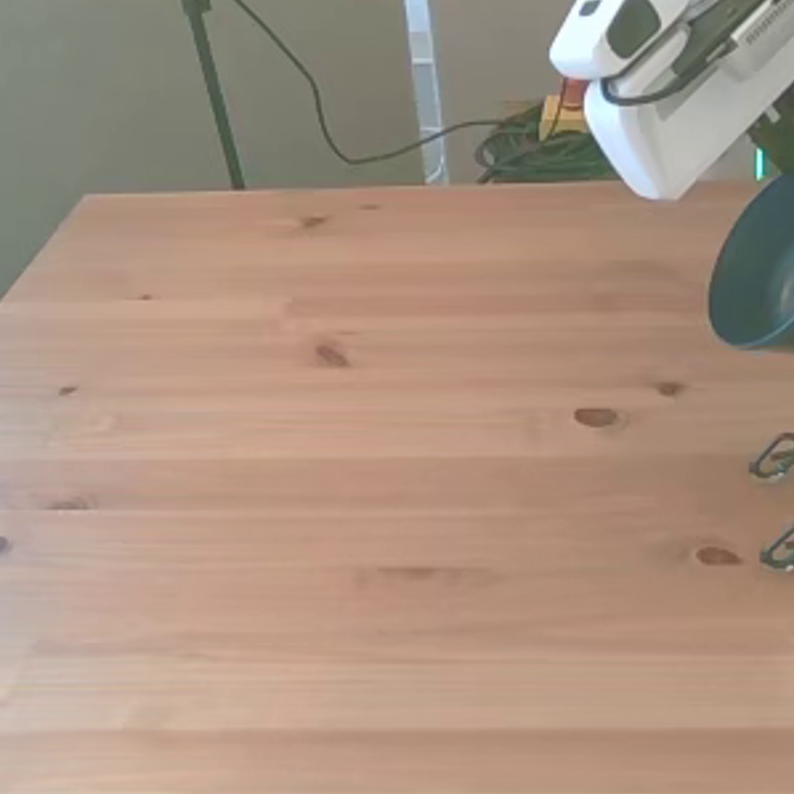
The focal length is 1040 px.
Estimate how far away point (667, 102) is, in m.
0.570
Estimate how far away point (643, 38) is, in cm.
54.1
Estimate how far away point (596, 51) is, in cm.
53.5
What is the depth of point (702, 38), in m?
0.571
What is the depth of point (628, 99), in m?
0.551
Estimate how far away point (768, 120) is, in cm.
59.8
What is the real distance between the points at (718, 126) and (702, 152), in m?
0.017
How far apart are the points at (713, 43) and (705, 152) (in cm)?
6.0
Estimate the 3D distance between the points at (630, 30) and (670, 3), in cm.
2.5
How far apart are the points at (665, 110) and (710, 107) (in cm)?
2.8
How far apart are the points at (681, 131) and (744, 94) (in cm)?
4.4
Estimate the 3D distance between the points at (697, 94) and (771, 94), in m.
0.054
